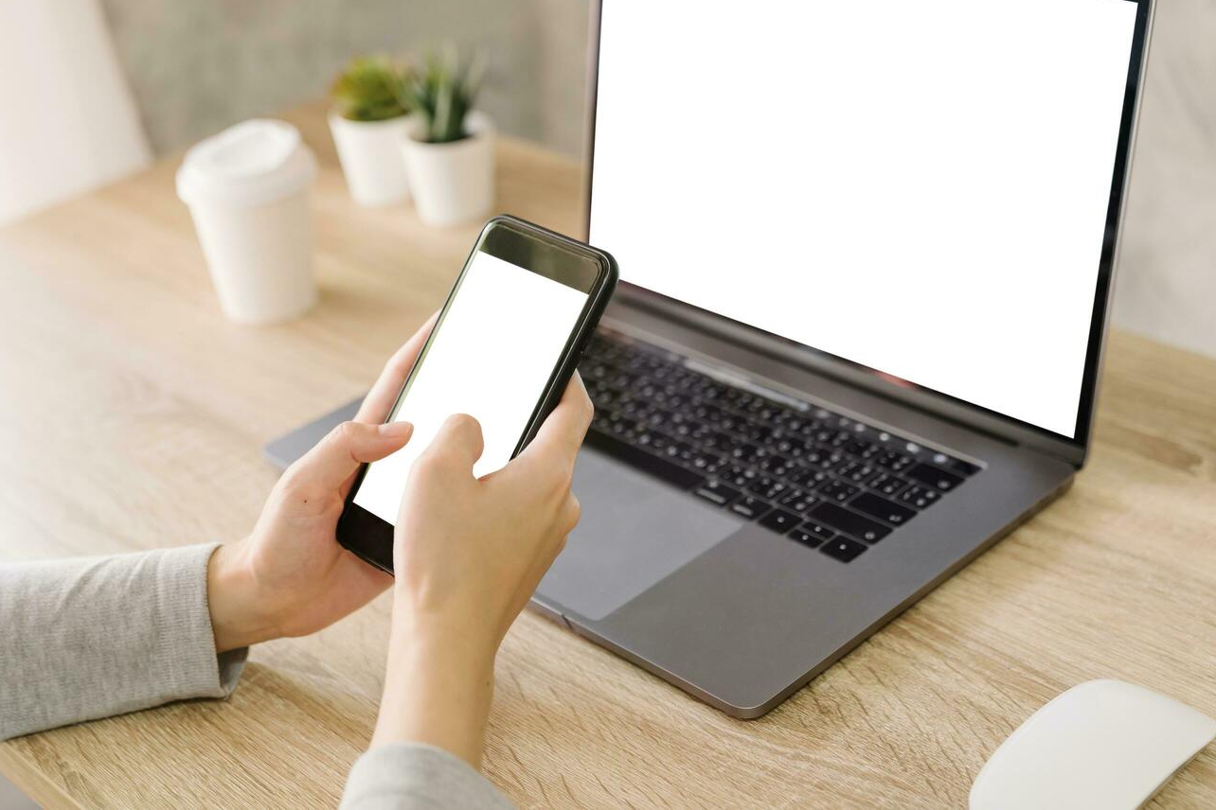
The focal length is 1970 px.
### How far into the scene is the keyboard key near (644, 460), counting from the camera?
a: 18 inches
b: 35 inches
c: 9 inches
b

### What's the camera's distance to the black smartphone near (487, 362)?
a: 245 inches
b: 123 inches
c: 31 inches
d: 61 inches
c

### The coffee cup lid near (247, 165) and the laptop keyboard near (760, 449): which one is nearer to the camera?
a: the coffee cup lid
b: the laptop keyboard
b

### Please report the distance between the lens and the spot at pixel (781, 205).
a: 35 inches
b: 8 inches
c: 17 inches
a

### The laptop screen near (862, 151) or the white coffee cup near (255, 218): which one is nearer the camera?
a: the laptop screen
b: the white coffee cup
a

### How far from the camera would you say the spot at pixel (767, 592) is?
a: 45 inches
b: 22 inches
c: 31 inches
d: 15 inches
c

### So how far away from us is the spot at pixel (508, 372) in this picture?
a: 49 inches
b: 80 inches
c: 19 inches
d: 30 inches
d

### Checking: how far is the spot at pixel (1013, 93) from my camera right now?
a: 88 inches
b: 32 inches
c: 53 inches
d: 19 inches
b

